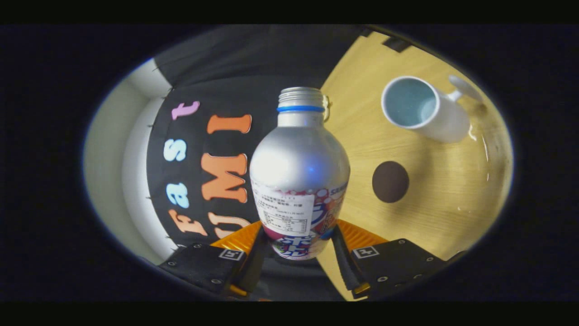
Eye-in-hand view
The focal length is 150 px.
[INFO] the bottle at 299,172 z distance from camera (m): 0.08
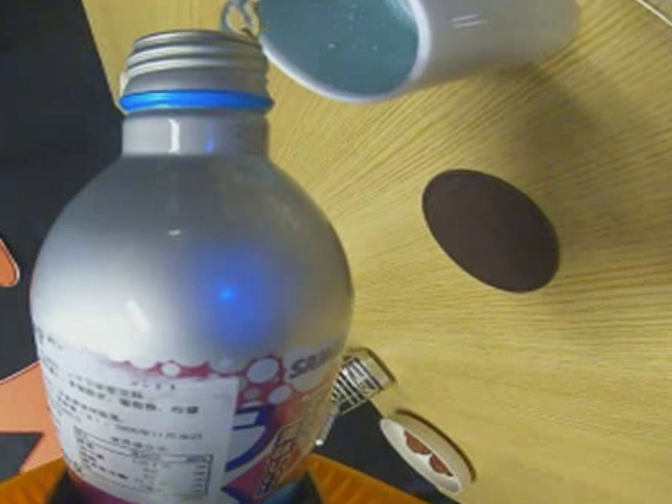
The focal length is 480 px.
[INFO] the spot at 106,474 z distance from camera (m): 0.08
